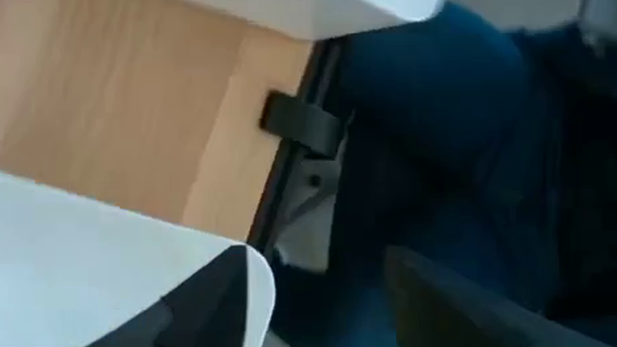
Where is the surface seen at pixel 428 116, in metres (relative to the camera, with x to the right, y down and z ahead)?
(0.113, -0.054, 0.423)

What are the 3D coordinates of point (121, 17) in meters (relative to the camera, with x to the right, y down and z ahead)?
(-0.100, -0.083, 0.225)

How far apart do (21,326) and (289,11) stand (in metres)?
0.21

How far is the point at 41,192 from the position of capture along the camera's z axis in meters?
0.20

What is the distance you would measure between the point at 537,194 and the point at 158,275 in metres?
0.36

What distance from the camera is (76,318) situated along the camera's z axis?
0.704 ft

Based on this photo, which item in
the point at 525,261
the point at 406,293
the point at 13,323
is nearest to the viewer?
the point at 406,293

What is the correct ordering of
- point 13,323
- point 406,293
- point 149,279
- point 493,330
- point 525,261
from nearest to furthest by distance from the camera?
point 493,330 → point 406,293 → point 13,323 → point 149,279 → point 525,261

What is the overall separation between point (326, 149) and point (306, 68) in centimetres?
5.7

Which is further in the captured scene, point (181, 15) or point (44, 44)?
point (181, 15)

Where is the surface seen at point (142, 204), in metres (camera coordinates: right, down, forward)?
(-0.093, 0.017, 0.234)

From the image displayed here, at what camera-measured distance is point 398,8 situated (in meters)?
0.20

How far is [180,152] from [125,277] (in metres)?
0.08

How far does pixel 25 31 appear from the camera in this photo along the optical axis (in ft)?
0.65

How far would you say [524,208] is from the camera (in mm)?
424

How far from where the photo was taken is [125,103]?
0.745ft

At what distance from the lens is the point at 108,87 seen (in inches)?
8.72

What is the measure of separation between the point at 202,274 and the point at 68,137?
16.6 cm

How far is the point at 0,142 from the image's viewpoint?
0.19m

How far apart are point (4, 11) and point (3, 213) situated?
0.10 m

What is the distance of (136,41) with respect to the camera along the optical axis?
230 mm

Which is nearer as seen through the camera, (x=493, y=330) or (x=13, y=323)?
(x=493, y=330)

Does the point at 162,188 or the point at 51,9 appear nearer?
the point at 51,9
